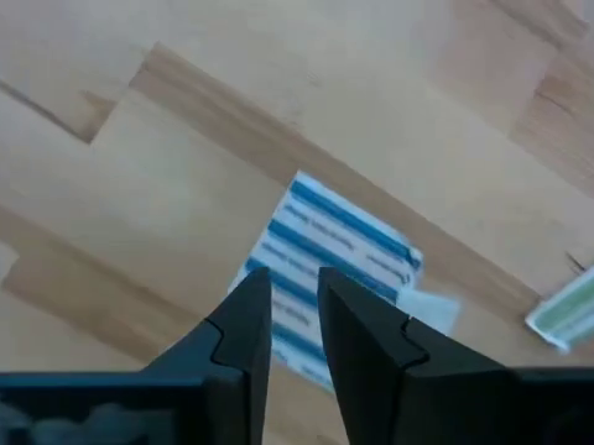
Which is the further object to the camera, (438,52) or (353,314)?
(438,52)

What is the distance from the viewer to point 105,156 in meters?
0.134

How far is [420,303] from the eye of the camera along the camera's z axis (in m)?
0.155

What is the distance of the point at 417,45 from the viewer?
0.152 meters

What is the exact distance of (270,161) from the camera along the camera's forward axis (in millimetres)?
144

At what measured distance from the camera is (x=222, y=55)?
0.140m

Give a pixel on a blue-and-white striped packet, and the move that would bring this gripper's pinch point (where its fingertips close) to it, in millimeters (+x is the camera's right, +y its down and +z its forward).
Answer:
(348, 252), offset (16, -7, 40)

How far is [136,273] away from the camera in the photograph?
0.449ft

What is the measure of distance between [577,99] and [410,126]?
0.068m

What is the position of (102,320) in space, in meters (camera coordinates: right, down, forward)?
(-0.068, 0.034, 0.135)

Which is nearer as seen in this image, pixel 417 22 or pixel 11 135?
pixel 11 135

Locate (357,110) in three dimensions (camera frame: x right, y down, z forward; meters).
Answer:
(0.021, -0.041, 0.149)

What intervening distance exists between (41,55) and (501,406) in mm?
158

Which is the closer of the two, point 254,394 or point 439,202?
point 254,394

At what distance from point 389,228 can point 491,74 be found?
0.070 meters

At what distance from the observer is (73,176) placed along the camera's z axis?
5.22 inches

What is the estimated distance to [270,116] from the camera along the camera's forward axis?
0.144 meters

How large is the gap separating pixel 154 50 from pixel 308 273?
9.5cm
